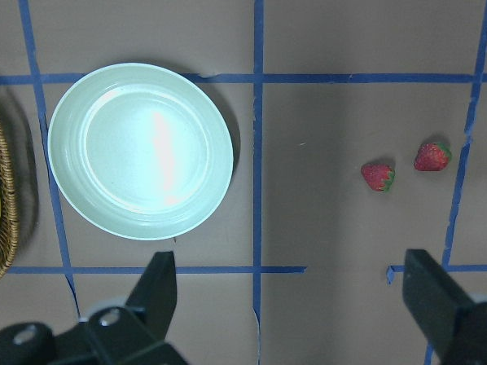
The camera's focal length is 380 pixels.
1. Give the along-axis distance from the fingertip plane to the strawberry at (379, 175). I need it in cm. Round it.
roughly 26 centimeters
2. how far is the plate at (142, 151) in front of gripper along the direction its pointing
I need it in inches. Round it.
roughly 11 inches
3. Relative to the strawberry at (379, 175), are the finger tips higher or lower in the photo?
lower
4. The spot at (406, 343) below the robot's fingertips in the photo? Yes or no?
yes
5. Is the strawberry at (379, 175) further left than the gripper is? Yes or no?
no
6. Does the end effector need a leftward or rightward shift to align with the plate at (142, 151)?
left
